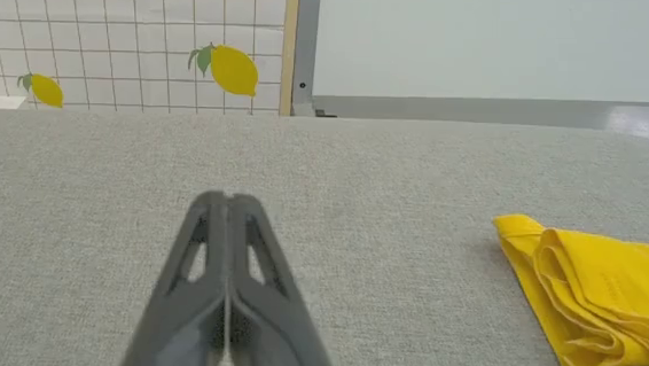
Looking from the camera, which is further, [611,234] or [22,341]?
[611,234]

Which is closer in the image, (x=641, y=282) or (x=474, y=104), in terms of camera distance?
(x=641, y=282)

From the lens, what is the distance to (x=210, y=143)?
0.41 meters

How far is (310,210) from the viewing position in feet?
1.14

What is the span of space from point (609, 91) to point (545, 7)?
0.24m

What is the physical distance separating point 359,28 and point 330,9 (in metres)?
0.07

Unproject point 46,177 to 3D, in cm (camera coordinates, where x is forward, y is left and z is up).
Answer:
(34.3, 17.8, 0.3)

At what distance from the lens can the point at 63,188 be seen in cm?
33.5

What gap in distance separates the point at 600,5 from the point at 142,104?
2.809 ft

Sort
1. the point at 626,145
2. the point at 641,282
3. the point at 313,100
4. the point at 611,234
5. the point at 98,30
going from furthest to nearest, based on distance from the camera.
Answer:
the point at 313,100
the point at 98,30
the point at 626,145
the point at 611,234
the point at 641,282

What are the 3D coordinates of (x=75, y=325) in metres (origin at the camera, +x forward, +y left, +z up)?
(0.247, 0.113, -0.066)

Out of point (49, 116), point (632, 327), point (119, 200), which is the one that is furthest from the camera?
point (49, 116)

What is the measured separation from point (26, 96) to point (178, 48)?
291 millimetres

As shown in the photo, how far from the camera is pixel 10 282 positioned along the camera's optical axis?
0.860 ft

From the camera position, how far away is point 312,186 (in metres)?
0.37

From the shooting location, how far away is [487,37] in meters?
1.15

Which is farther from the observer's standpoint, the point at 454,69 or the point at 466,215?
the point at 454,69

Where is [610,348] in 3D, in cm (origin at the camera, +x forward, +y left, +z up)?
(25.5, -11.2, -6.5)

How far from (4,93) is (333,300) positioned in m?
0.87

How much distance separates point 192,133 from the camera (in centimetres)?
42.1

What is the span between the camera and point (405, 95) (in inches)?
47.32

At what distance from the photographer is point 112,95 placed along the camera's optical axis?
938mm

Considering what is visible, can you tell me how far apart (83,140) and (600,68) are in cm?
109.7
